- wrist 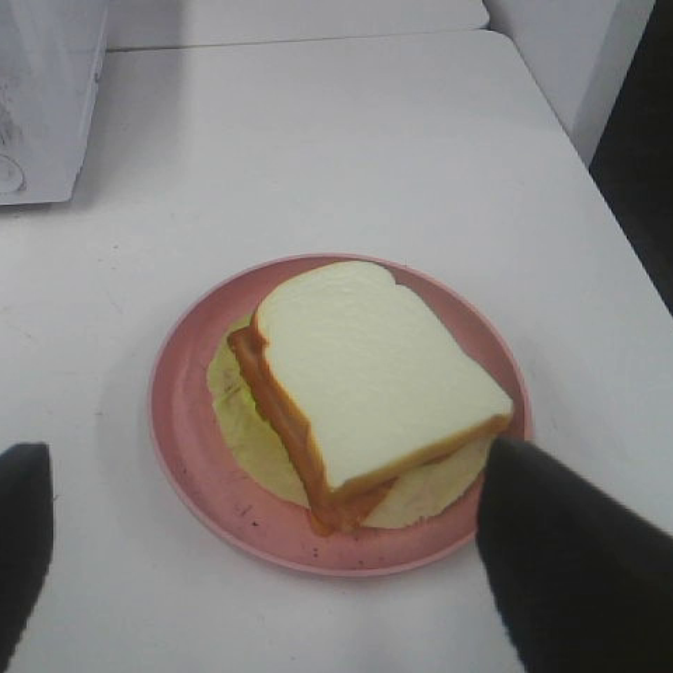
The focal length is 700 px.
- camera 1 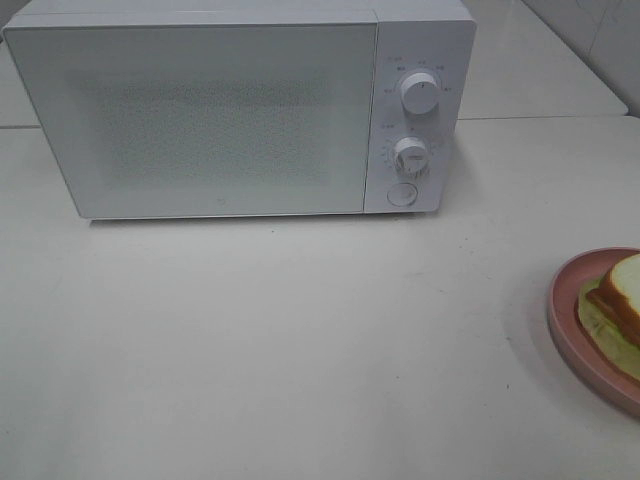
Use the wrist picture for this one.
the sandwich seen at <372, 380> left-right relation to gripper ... Right.
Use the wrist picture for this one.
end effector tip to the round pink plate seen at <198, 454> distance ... 27.9 centimetres.
